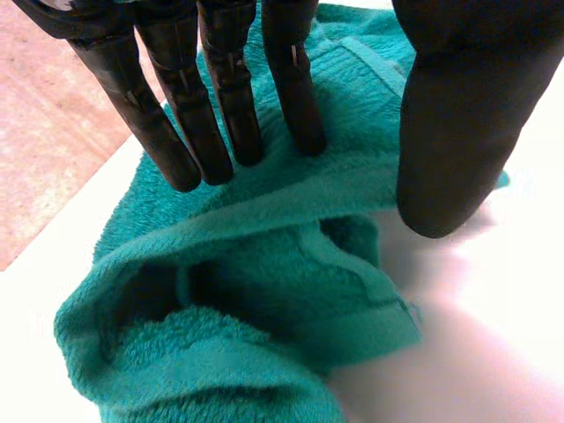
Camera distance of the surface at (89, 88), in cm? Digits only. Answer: 61.6
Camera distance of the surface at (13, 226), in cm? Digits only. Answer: 57.3
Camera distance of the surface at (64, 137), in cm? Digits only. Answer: 60.2
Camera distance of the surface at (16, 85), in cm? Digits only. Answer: 54.8
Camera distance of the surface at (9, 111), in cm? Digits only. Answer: 54.7
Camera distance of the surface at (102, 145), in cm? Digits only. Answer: 64.4
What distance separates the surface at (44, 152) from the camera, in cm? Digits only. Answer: 58.6
